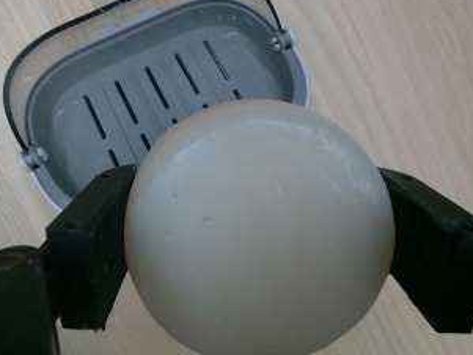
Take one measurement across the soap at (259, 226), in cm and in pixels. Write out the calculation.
Physical size ≈ 6.2 cm
Edges: (126, 226), (393, 226)
Apparent size = 393 - 126 = 267 px
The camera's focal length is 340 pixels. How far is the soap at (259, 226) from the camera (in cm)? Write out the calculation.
Distance = focal length × physical size / apparent size = 340 × 6.2 / 267 = 7.9 cm
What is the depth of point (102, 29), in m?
0.191
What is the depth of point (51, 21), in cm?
18.7
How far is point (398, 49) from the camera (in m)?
0.222
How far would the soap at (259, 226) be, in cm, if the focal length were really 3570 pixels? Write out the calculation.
Distance = focal length × physical size / apparent size = 3570 × 6.2 / 267 = 82.9 cm
